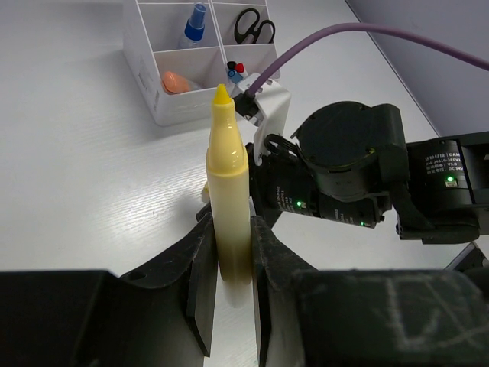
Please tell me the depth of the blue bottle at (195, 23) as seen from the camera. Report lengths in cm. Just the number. 35.5
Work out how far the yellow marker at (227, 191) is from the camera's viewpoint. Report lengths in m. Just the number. 0.098
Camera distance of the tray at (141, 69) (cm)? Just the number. 38.3
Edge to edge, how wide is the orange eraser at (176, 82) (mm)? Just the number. 22
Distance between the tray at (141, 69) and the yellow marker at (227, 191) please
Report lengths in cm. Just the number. 34.9
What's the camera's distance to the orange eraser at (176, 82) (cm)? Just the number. 34.6
